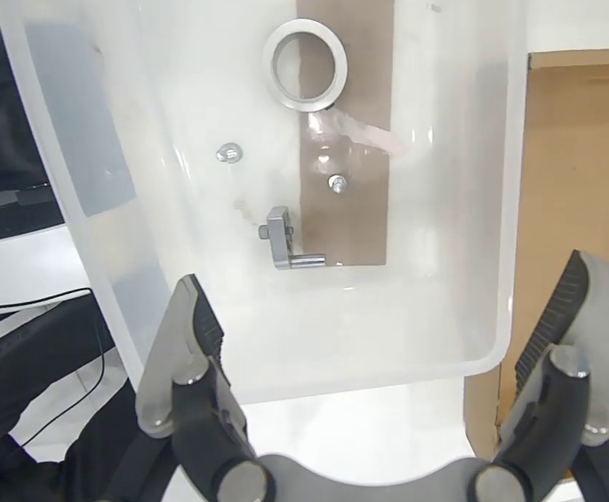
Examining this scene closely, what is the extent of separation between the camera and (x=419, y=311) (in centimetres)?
27.9

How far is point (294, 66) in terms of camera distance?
219mm

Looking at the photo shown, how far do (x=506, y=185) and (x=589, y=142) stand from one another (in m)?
0.131

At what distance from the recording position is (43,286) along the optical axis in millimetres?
694

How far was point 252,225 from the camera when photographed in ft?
0.847

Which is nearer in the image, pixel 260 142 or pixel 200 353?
pixel 200 353

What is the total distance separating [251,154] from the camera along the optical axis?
24.0 centimetres

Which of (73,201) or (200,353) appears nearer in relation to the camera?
(200,353)

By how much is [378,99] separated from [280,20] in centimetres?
7.5

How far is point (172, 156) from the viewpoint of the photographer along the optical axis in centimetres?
24.3

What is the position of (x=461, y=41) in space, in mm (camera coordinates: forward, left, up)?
(208, -102, 135)

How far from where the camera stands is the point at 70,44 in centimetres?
16.9

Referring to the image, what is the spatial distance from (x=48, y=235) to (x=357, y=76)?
64.6cm

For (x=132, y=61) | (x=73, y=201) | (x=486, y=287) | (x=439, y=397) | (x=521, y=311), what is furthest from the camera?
(x=439, y=397)

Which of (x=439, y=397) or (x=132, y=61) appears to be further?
(x=439, y=397)

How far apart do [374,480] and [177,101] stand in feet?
1.284

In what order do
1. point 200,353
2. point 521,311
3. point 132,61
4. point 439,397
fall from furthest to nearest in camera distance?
point 439,397
point 521,311
point 132,61
point 200,353

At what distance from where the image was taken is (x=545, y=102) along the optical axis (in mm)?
206

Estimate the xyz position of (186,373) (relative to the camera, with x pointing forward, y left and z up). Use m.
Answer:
(0.090, 0.028, -0.030)

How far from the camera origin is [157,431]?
0.283 ft

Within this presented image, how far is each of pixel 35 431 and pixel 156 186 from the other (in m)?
0.966

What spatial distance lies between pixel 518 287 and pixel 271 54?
0.811 feet

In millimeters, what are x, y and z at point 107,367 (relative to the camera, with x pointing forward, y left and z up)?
(969, 498, -297)
